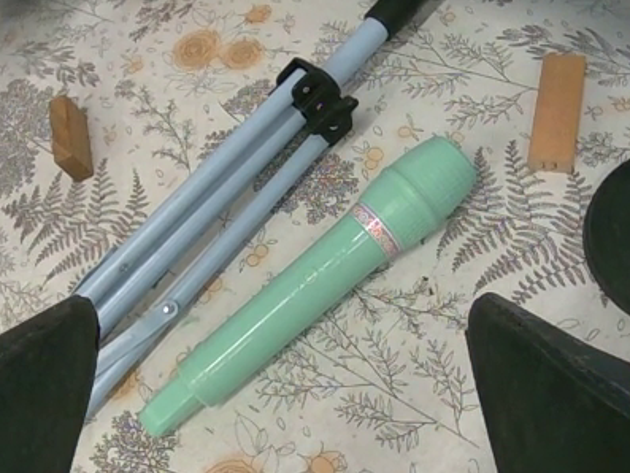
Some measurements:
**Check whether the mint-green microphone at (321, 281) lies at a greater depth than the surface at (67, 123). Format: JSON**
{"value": false}

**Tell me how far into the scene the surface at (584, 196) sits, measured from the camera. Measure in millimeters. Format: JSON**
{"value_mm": 398}

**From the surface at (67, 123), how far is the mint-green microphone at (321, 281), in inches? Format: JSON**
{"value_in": 9.3}

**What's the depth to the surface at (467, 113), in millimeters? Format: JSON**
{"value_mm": 441}

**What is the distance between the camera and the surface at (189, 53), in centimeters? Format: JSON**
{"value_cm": 52.6}

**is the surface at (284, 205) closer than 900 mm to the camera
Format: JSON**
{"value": true}

